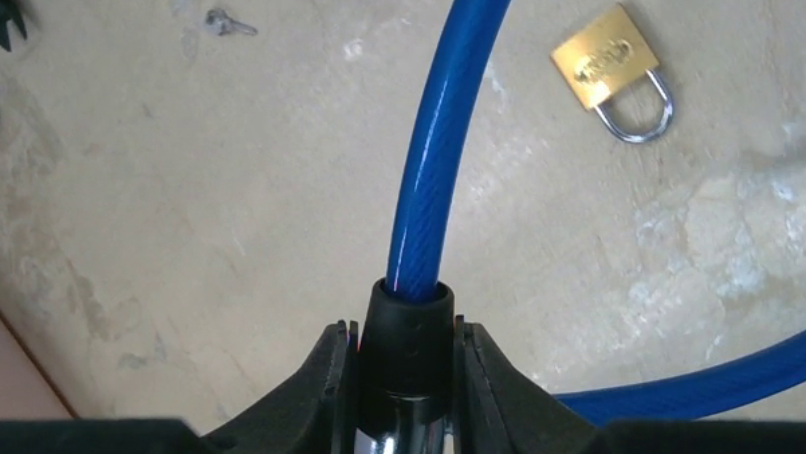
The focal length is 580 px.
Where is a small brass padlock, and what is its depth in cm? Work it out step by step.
Position in the image: (602, 59)
Opposite edges: (584, 28), (656, 136)
Apparent size = sqrt((656 - 584)**2 + (136 - 28)**2) = 130 px
Actual size ~ 5.8 cm
Depth = focal length * actual size / apparent size = 580 * 5.8 / 130 = 25.9 cm
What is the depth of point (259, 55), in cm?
33.5
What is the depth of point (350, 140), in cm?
32.8
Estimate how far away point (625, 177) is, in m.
0.275
